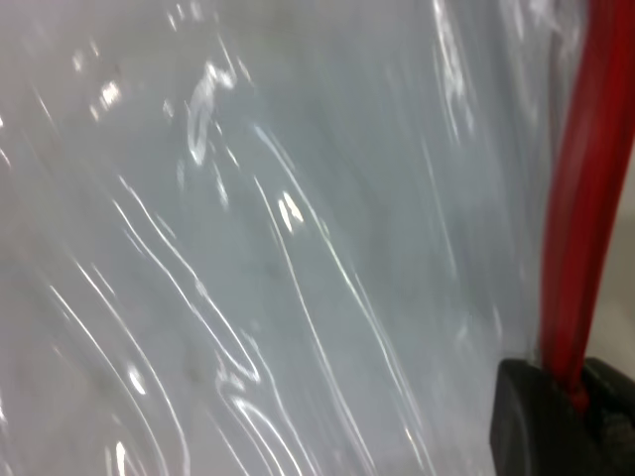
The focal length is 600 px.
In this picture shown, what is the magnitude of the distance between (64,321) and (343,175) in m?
0.109

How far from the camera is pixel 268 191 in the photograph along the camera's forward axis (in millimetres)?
197

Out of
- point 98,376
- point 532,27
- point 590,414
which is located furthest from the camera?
point 98,376

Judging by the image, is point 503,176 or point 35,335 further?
point 35,335

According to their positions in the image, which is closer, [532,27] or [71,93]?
[532,27]

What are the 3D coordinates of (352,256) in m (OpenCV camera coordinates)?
(0.013, 0.004, 0.190)

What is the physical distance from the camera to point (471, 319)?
183 mm

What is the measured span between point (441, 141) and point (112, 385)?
0.443ft

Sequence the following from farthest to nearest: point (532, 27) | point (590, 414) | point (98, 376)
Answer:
point (98, 376), point (532, 27), point (590, 414)

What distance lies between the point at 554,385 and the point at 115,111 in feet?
0.544

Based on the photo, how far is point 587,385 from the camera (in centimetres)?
11.3

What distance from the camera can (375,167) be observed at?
0.624ft

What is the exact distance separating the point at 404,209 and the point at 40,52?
14.2 centimetres

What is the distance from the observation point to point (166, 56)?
20.8 centimetres

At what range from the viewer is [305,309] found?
0.192m

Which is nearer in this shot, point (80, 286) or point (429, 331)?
point (429, 331)

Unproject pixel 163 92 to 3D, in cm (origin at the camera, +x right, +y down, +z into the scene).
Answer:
(-5.1, -5.1, 20.7)

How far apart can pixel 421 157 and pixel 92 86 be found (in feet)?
0.383

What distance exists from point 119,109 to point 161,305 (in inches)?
2.74

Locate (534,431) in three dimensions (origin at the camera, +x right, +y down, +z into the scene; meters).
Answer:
(0.039, 0.033, 0.107)

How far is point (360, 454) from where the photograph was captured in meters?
0.187

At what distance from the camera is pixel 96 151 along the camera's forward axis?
0.211 metres

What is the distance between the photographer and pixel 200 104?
0.668ft
